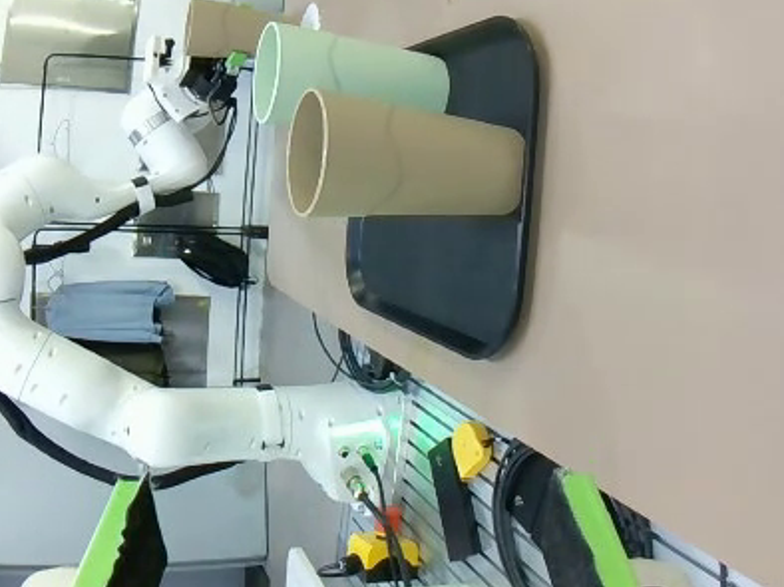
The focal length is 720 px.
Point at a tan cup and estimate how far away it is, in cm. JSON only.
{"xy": [363, 158], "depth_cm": 43.9}
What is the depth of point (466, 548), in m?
0.818
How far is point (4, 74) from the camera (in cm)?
373.4
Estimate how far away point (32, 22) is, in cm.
372.2
